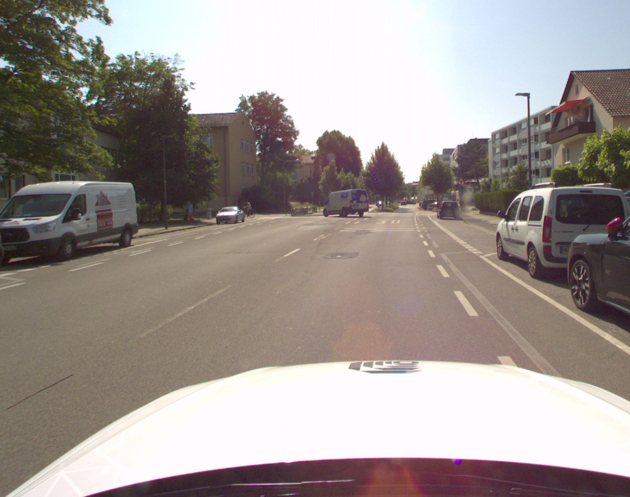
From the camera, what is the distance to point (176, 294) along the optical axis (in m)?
7.80

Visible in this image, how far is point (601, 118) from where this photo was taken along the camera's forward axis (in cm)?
2767

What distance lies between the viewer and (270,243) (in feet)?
54.1

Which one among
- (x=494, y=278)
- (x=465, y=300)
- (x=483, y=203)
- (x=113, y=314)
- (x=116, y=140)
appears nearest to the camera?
(x=465, y=300)

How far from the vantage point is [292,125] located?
72709 millimetres

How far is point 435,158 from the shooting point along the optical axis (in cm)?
5837

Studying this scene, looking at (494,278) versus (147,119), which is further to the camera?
(147,119)

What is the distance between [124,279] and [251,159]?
210 ft

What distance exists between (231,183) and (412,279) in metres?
58.5

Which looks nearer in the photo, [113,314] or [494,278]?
[113,314]

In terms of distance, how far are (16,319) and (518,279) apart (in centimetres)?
790

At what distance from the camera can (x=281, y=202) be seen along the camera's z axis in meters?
65.8

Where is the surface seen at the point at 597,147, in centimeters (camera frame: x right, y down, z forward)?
(1099, -380, 1491)

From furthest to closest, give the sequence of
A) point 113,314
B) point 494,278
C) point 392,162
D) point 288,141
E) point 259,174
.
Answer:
point 259,174 > point 288,141 > point 392,162 > point 494,278 > point 113,314

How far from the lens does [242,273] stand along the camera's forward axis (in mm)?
9614

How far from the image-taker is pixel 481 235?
17.3 metres

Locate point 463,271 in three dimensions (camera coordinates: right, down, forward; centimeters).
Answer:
(318, 49, 883)

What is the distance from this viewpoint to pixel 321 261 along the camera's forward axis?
1111 cm

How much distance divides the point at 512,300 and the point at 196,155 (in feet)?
119

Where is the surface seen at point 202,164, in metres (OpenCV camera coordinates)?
(-9.62, -7.43, 39.01)

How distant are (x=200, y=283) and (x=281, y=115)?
2667 inches

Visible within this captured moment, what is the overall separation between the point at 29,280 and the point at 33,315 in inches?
161

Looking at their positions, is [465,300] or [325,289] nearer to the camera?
[465,300]
